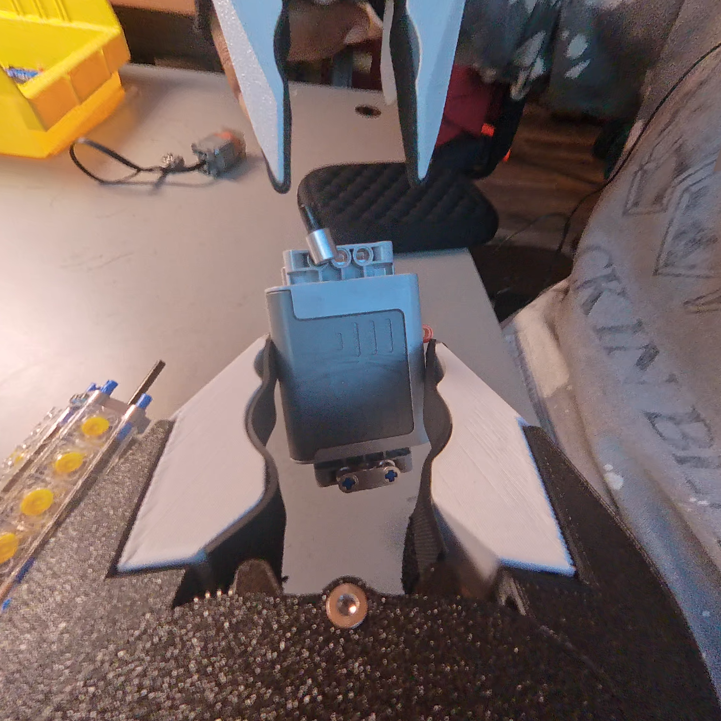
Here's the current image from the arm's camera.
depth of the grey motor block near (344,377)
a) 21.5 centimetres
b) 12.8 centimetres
b
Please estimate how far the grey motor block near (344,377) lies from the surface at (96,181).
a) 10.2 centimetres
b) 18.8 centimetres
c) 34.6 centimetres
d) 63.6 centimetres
c
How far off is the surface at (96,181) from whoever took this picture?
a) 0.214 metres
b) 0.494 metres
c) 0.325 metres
c
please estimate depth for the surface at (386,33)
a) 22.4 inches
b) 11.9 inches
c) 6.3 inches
c
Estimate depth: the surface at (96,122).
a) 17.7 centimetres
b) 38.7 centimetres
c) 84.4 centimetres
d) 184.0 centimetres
b
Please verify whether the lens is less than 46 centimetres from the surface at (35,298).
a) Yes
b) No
a
